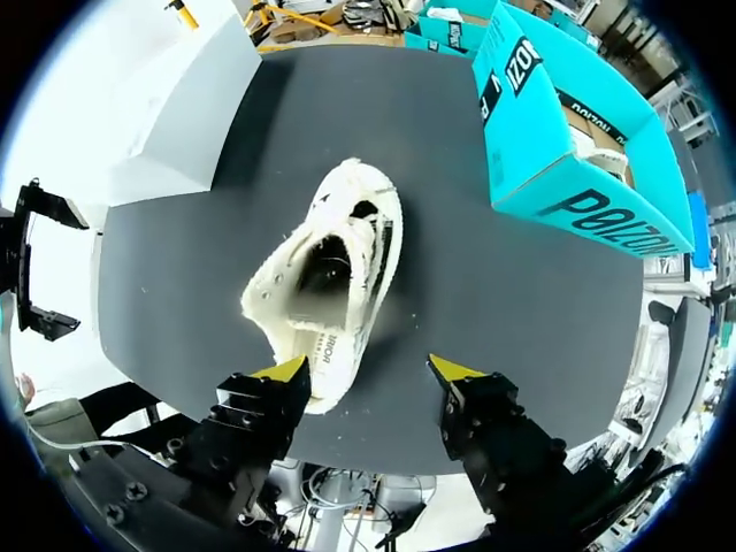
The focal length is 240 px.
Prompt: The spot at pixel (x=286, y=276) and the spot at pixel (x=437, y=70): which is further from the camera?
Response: Of the two, the spot at pixel (x=286, y=276) and the spot at pixel (x=437, y=70), the farther is the spot at pixel (x=437, y=70).

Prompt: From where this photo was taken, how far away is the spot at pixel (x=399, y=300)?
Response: The depth at the spot at pixel (x=399, y=300) is 10.4 in.

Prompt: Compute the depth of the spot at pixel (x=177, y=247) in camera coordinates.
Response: The z-distance from the camera to the spot at pixel (x=177, y=247) is 11.1 in.

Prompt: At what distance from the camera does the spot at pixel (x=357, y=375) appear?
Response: The image puts the spot at pixel (x=357, y=375) at a depth of 10.3 in.

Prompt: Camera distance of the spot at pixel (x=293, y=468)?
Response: Along the camera's viewing axis, the spot at pixel (x=293, y=468) is 27.9 in out.

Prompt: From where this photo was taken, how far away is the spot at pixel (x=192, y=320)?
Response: In this image, the depth of the spot at pixel (x=192, y=320) is roughly 10.8 in.

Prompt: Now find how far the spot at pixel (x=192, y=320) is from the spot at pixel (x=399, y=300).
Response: As the crow flies, the spot at pixel (x=399, y=300) to the spot at pixel (x=192, y=320) is 11.3 in.

